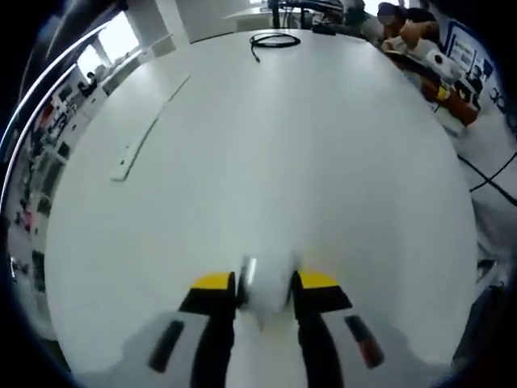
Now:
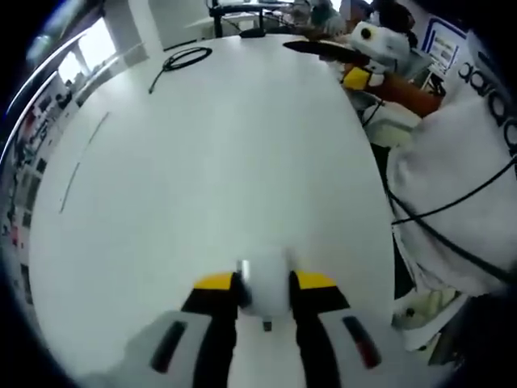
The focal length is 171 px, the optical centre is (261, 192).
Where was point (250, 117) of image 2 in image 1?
[390, 107]
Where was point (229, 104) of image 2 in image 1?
[367, 91]
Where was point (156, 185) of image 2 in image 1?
[346, 143]
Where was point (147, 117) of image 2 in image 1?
[278, 81]
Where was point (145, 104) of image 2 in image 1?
[261, 70]
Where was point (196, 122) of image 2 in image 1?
[351, 98]
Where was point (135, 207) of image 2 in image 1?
[327, 161]
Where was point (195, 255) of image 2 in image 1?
[404, 203]
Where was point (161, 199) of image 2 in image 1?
[359, 156]
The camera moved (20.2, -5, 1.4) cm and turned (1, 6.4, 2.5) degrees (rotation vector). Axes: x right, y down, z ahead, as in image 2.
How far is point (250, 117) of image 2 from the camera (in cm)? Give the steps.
Same point in image 1: (390, 107)
Lens distortion: too large to triangulate
Estimated depth ≈ 21.1 cm
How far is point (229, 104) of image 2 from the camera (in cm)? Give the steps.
Same point in image 1: (367, 91)
Lens distortion: too large to triangulate
Estimated depth ≈ 22.7 cm
